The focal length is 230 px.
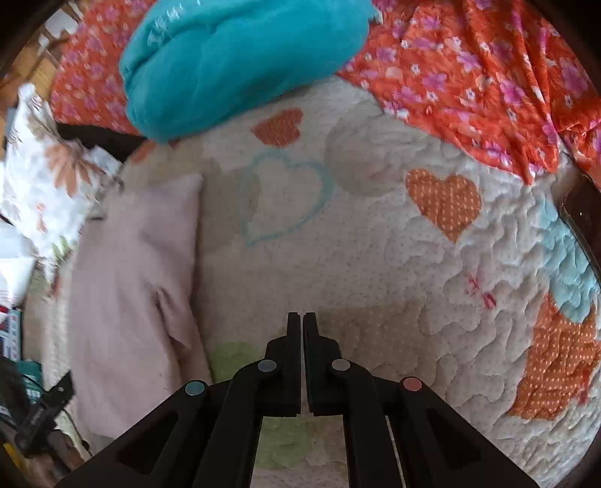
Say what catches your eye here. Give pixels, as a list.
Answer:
- orange flowered spread [488, 75]

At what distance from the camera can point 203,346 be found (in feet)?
0.513

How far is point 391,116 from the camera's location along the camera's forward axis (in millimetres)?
167

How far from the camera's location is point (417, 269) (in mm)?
124

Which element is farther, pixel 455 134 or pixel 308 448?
pixel 455 134

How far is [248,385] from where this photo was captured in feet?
0.214

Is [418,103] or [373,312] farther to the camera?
[418,103]

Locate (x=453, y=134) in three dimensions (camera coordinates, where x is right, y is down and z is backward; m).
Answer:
(0.128, -0.101, -0.136)

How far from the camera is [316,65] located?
0.184m

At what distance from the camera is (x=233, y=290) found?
0.164 meters

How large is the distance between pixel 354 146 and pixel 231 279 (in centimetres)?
14.5

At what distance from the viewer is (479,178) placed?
0.122m

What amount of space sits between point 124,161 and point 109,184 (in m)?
0.064

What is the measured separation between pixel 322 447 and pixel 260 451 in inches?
1.68

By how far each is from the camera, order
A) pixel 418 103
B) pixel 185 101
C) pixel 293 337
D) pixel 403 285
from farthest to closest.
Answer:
pixel 185 101 > pixel 418 103 > pixel 403 285 > pixel 293 337

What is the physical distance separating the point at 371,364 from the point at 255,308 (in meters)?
0.084

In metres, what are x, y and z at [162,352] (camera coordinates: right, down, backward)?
(-0.093, 0.066, -0.132)

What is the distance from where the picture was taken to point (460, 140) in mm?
132
